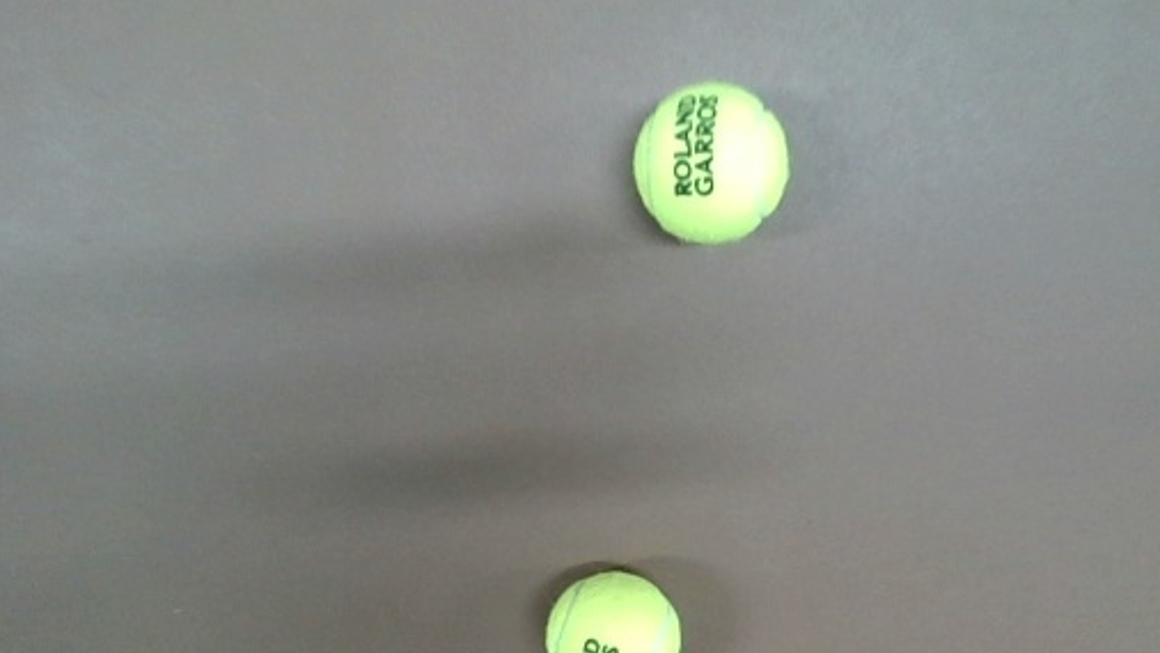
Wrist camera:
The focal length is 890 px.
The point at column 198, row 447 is 0 inches above the work surface.
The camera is 17 inches above the work surface.
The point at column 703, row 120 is 2 inches above the work surface.
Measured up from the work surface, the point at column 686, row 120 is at 2 inches.
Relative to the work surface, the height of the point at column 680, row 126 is 2 inches.
